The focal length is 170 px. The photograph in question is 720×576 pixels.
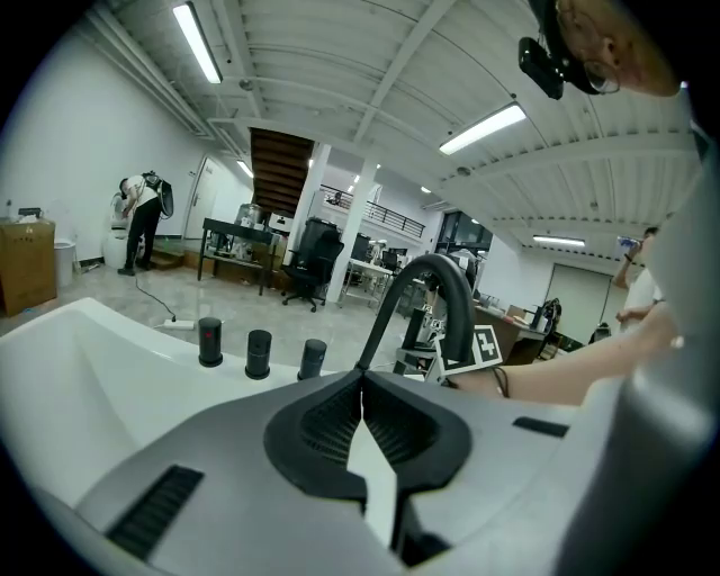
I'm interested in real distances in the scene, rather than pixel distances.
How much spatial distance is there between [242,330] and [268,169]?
11.748 feet

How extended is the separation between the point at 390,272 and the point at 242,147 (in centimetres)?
456.5

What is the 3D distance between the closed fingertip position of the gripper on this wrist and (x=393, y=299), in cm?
20.1

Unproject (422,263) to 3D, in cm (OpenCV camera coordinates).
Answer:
(8.2, -3.1, 21.1)

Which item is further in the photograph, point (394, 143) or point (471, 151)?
point (394, 143)

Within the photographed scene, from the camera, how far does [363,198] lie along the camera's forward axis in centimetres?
269.5

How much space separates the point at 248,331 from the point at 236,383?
135.8 cm

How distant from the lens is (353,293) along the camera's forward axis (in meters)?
2.966

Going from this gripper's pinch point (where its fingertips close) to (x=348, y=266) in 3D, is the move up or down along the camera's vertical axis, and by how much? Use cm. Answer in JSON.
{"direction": "up", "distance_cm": 42.7}

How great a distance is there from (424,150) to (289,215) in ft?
9.728

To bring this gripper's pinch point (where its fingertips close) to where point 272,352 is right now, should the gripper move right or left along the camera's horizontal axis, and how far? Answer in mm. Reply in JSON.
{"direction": "left", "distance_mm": 682}

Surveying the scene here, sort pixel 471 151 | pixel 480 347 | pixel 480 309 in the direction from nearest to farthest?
pixel 480 347 → pixel 480 309 → pixel 471 151

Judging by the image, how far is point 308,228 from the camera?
2917mm

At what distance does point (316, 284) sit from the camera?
227.2 centimetres

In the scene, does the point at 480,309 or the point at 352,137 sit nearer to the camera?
the point at 480,309

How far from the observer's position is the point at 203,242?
178.5 cm

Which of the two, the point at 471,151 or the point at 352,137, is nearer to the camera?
the point at 471,151

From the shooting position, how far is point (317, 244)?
264.1 centimetres

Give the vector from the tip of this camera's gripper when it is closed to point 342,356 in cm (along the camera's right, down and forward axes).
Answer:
(-15.9, 57.0, 136.5)

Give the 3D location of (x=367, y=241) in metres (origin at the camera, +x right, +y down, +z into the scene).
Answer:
(0.162, -0.930, 3.338)

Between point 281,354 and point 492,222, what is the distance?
5.110 meters

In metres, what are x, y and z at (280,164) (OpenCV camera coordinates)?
(-1.718, -2.694, 3.055)

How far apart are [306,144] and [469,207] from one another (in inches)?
147.15

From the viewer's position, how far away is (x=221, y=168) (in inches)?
123.14

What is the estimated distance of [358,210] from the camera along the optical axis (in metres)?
2.707

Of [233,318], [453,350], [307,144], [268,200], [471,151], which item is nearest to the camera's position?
[453,350]

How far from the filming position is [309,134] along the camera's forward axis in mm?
2219
